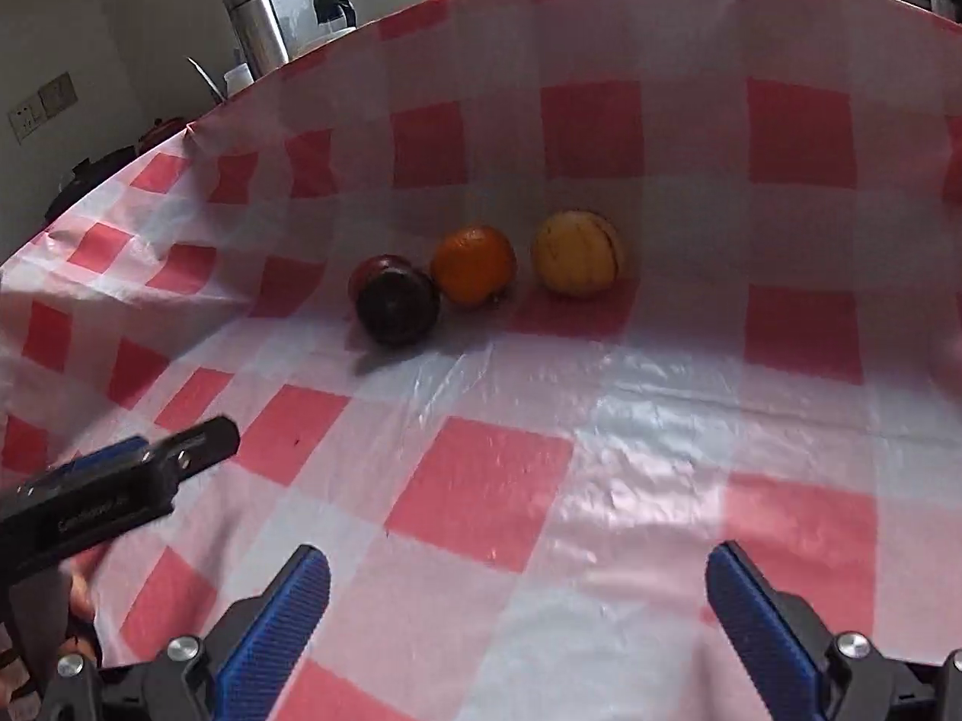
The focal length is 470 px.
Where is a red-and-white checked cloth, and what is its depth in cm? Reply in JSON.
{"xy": [861, 359], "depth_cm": 16.8}
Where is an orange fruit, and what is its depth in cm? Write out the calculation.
Location: (472, 266)
Edge pixels: (440, 287), (509, 241)
Apparent span = √((509 - 440)² + (287 - 241)²) = 83 px
True span ≈ 4.2 cm
Distance from the camera = focal length · true span / apparent span = 470 · 4.2 / 83 = 23.8 cm
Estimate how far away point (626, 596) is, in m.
0.132
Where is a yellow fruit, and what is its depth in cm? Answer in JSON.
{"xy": [578, 246], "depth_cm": 21.0}
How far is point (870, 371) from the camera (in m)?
0.163
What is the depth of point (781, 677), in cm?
6.8
